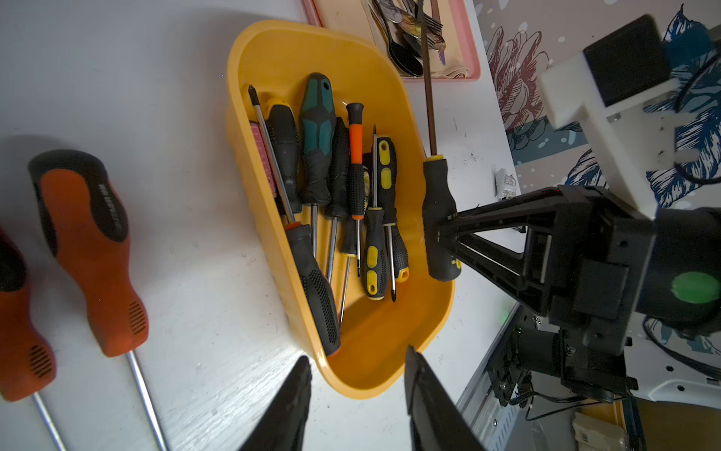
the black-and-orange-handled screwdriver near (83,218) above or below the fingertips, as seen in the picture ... above
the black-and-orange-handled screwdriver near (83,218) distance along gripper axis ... 4.6 cm
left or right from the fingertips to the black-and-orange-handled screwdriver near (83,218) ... left
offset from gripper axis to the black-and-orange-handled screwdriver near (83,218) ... left: 13.1 cm / up: 3.5 cm
